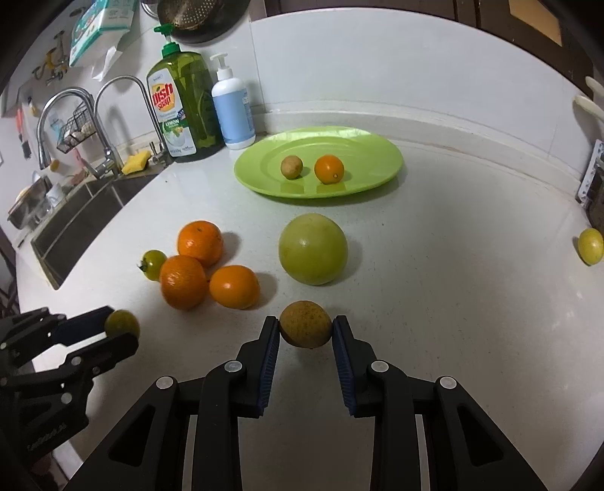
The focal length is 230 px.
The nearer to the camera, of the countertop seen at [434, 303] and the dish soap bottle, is the countertop.
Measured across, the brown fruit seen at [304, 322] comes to 2.6 cm.
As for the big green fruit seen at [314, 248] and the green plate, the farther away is the green plate.
